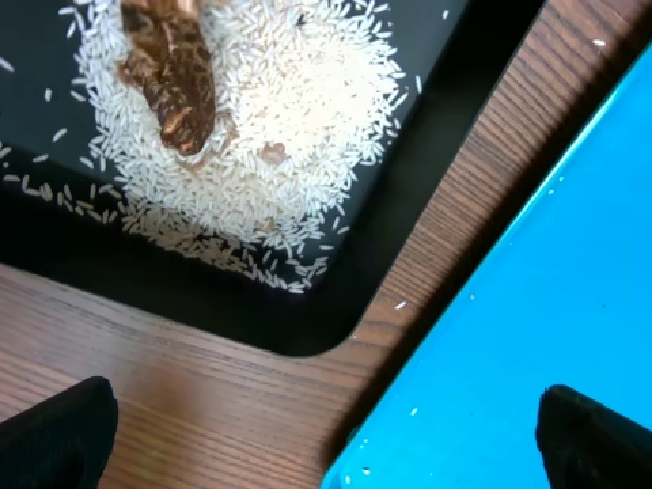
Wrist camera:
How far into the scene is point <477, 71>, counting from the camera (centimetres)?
16.2 centimetres.
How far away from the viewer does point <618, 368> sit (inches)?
10.5 inches.
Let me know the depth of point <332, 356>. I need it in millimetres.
240 millimetres.
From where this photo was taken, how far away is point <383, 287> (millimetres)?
227 millimetres.
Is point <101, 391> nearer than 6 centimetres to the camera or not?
No.
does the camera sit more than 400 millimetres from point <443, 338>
No.
